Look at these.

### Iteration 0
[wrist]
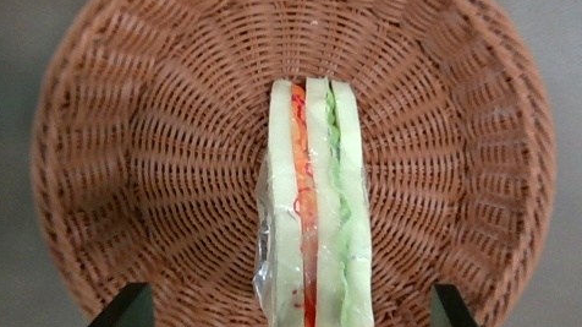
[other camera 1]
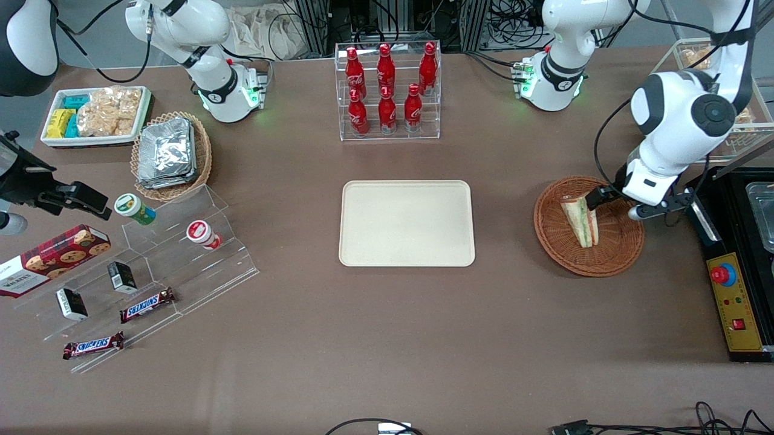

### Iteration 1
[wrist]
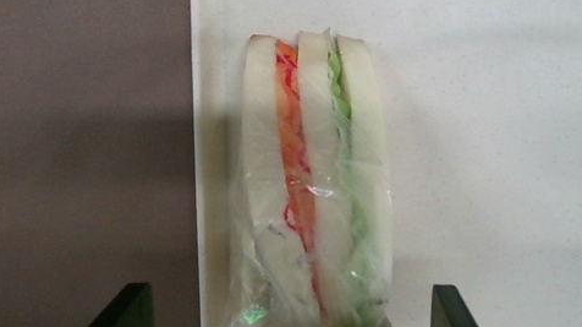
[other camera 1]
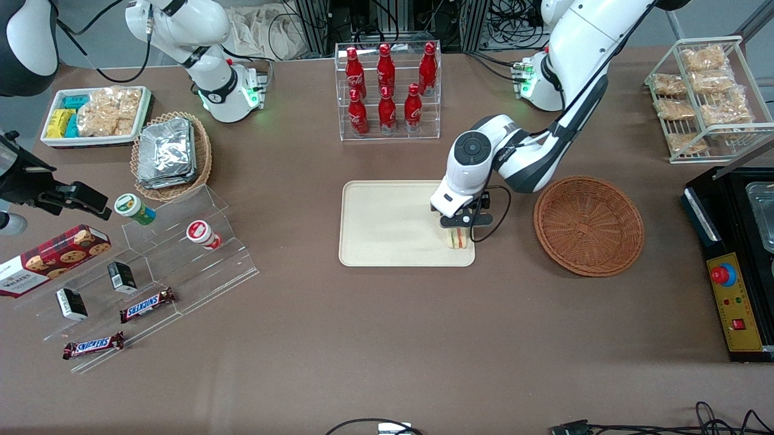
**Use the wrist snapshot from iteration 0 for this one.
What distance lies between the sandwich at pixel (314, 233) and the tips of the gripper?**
2.6 in

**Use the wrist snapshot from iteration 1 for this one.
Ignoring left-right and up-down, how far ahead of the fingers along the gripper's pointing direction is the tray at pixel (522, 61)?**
1.7 in

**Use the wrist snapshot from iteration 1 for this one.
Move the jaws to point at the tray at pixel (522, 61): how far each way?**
3.6 in right; 3.1 in up

